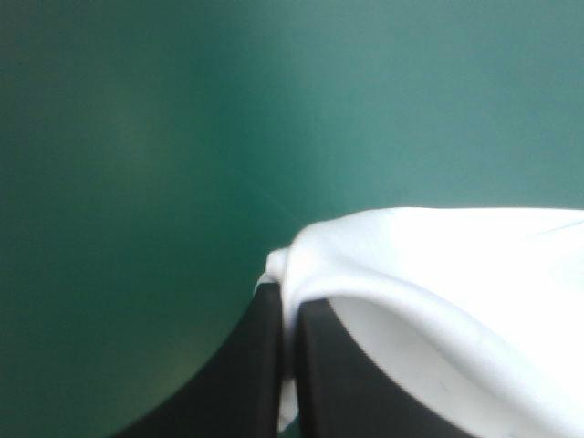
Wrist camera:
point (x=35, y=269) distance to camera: 26.7 cm
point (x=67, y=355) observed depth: 25.2 cm
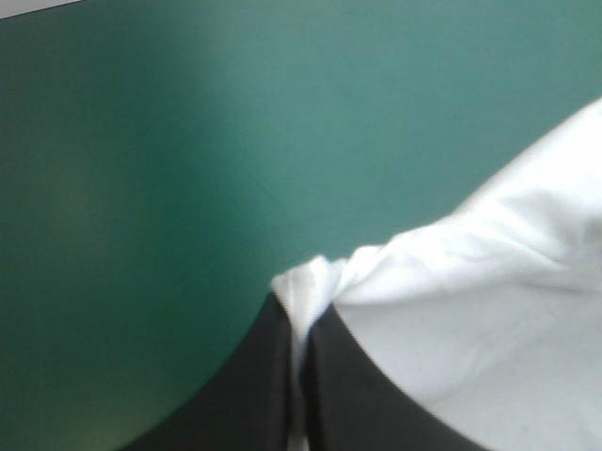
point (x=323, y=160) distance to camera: 45.1 cm
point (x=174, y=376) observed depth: 38.2 cm
